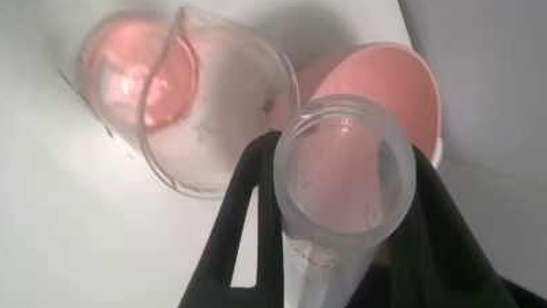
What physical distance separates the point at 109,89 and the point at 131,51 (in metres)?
0.026

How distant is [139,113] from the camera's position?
276 millimetres

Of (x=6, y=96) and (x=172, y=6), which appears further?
(x=172, y=6)

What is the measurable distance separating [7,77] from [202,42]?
0.112 m

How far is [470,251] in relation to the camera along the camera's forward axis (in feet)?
0.274

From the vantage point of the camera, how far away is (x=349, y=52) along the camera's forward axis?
0.913 feet

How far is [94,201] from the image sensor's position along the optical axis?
282 mm

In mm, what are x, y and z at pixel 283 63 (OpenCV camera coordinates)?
(8, -66, 326)

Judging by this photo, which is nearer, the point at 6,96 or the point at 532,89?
the point at 6,96

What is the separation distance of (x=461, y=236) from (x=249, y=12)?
25.2 centimetres

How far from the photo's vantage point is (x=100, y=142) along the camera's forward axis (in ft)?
0.897

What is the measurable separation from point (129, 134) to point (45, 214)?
0.224 feet

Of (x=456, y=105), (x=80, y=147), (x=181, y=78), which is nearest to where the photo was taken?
(x=80, y=147)

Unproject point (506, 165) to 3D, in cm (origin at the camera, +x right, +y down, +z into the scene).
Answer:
(24.2, 1.2, 44.4)

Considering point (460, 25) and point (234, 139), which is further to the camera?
point (460, 25)

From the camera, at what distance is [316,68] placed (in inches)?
11.91

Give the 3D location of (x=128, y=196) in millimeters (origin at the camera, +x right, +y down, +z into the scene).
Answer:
(-95, 28, 294)

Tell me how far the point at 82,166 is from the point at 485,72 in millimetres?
322

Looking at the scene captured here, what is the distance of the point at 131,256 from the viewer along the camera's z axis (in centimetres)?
30.9

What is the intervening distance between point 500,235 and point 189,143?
441mm

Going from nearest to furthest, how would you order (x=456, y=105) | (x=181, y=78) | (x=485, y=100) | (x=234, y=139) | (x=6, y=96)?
(x=6, y=96)
(x=181, y=78)
(x=234, y=139)
(x=485, y=100)
(x=456, y=105)

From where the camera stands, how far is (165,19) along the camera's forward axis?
27.4cm

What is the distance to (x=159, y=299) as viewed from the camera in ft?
1.092
